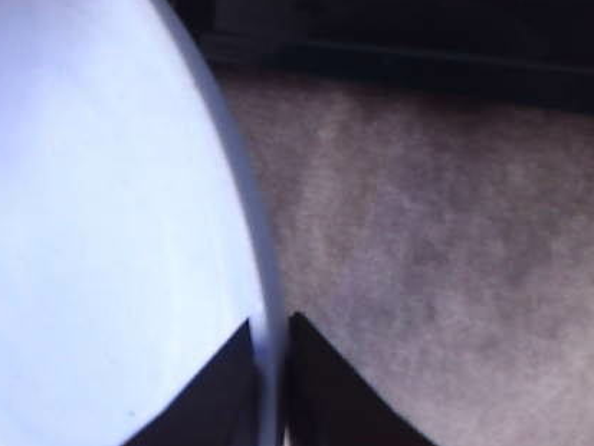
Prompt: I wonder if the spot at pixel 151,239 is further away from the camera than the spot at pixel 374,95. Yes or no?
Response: no

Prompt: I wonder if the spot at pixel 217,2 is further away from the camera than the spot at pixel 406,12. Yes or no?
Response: yes

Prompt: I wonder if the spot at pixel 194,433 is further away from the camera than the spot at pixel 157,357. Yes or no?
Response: no

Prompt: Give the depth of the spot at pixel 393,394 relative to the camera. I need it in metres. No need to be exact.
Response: 0.20 metres

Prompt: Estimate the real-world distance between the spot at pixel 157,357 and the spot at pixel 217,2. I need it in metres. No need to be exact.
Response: 0.13 metres

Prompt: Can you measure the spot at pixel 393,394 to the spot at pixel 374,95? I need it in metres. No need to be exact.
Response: 0.09 metres

